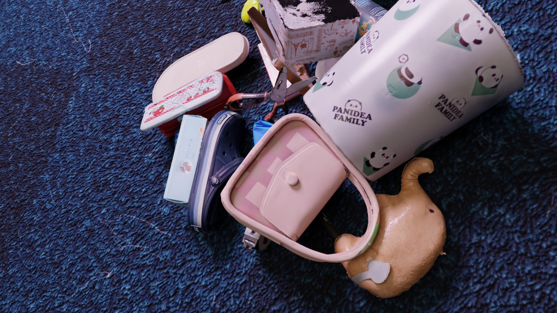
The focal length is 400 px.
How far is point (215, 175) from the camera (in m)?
0.729
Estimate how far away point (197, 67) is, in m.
0.877
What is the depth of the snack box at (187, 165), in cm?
79.3
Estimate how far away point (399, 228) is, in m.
0.587
